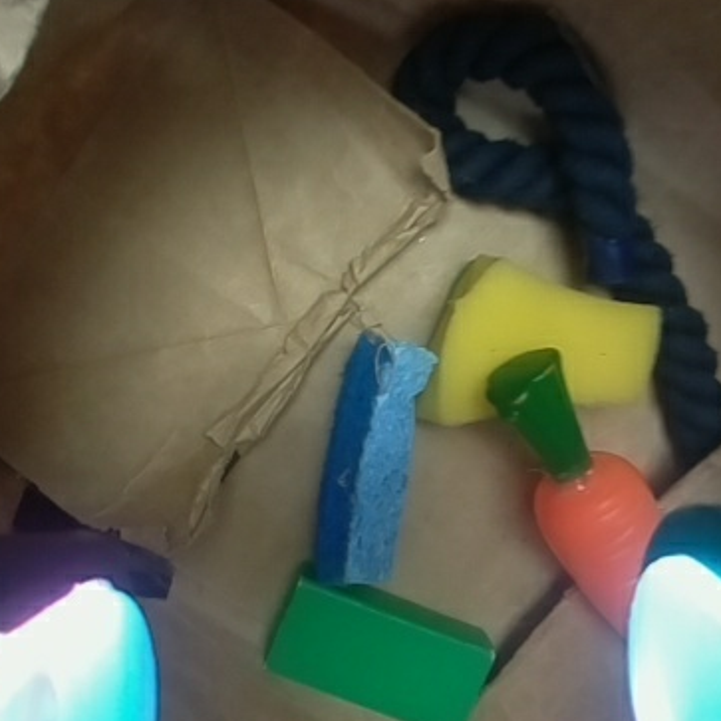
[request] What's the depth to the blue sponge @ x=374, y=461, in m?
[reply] roughly 0.165 meters
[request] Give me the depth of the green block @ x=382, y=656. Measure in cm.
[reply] roughly 18.2 centimeters
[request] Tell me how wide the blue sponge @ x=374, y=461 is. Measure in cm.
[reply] roughly 2.2 centimeters
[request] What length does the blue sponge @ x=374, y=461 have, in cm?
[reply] roughly 6.4 centimeters
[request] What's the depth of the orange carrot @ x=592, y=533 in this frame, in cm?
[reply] roughly 16.0 centimeters
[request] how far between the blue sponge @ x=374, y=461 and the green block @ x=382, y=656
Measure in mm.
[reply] roughly 61 millimeters
